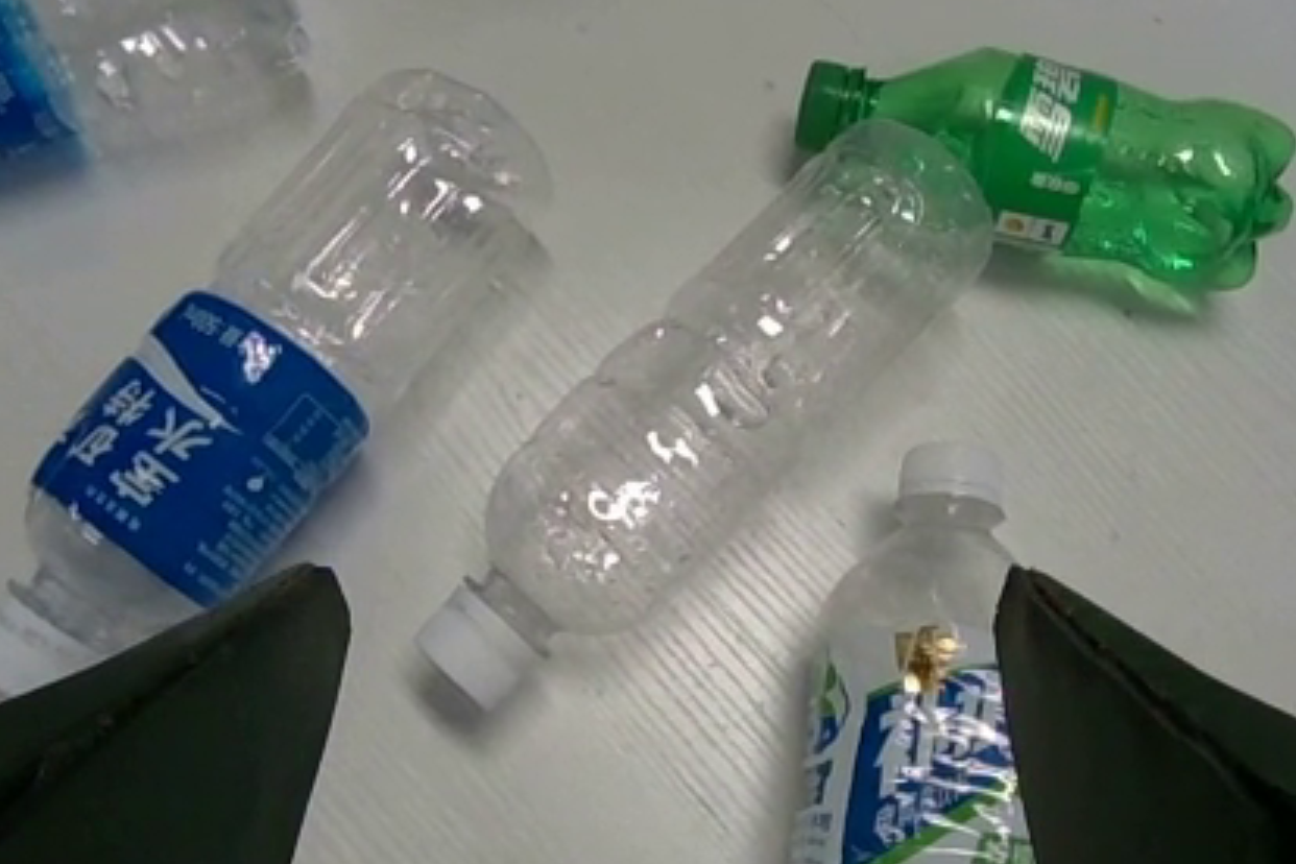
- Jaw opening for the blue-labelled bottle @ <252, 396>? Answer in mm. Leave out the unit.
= 62
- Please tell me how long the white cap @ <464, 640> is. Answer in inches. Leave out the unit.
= 1.2
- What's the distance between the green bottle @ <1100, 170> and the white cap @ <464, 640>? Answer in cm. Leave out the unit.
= 24.1
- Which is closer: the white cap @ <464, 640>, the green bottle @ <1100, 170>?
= white cap
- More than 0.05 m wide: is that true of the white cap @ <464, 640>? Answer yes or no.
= No.
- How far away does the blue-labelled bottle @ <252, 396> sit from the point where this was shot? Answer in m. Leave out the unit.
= 0.324
